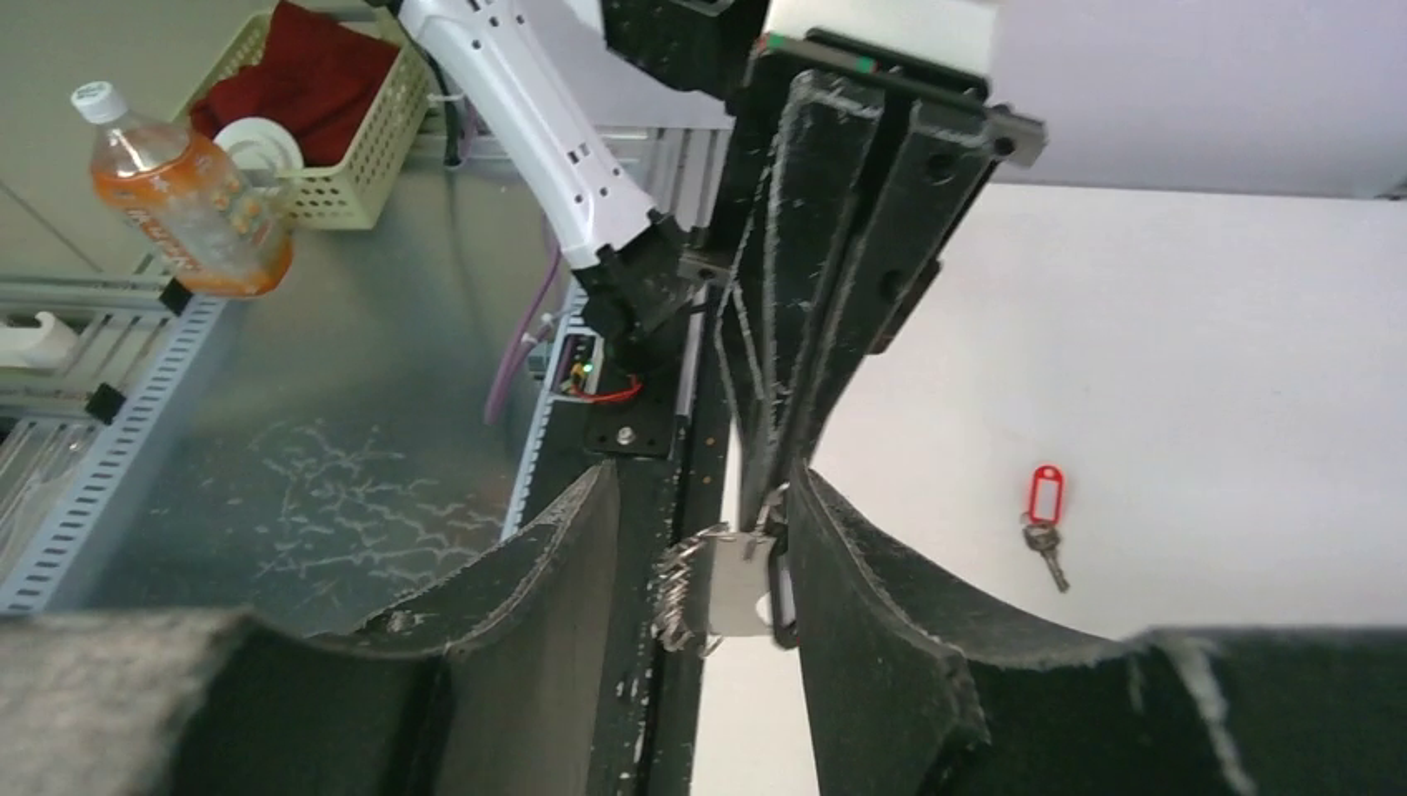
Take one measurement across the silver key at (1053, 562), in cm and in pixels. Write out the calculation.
Real size ≈ 4.9 cm
Edge pixels: (1035, 525), (1067, 589)
Apparent size = √((1067 - 1035)² + (589 - 525)²) = 72 px
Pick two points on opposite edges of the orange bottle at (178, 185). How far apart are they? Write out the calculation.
Real size ≈ 9.3 cm
Edge pixels: (136, 226), (218, 148)
Apparent size = √((218 - 136)² + (226 - 148)²) = 113 px
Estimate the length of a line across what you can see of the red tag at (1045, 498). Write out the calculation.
Real size ≈ 4.5 cm
Edge pixels: (1043, 522), (1048, 464)
Apparent size = √((1048 - 1043)² + (522 - 464)²) = 58 px
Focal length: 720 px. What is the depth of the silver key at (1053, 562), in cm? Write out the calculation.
Distance = focal length · real size / apparent size = 720 · 4.9 / 72 = 49.0 cm
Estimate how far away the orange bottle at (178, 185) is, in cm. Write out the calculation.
Distance = focal length · real size / apparent size = 720 · 9.3 / 113 = 59.3 cm
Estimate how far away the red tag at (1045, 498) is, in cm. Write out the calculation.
Distance = focal length · real size / apparent size = 720 · 4.5 / 58 = 55.9 cm
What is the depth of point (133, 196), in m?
0.569
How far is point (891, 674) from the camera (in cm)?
6.4
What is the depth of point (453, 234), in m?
0.723
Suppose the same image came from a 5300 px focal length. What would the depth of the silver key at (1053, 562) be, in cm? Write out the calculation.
Distance = focal length · real size / apparent size = 5300 · 4.9 / 72 = 360.7 cm
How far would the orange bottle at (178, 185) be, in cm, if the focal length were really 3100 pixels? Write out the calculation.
Distance = focal length · real size / apparent size = 3100 · 9.3 / 113 = 255.1 cm
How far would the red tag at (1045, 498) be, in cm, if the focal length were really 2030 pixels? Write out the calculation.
Distance = focal length · real size / apparent size = 2030 · 4.5 / 58 = 157.5 cm
